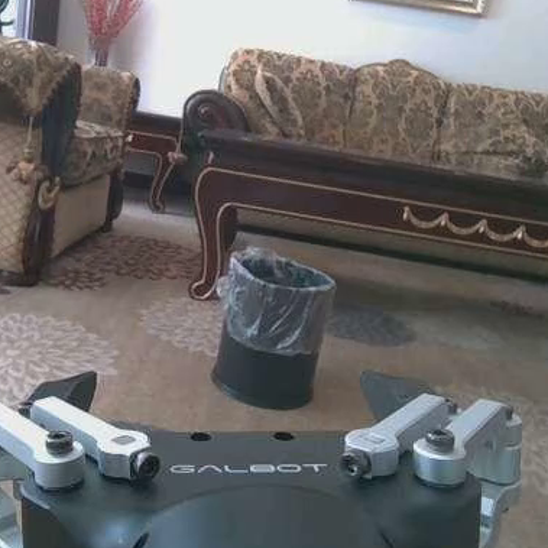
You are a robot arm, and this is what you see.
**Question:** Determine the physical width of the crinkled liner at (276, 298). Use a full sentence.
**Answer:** The width of the crinkled liner at (276, 298) is 24.5 cm.

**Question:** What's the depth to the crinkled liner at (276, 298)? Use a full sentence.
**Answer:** The estimated depth of the crinkled liner at (276, 298) from the camera is 111.2 cm.

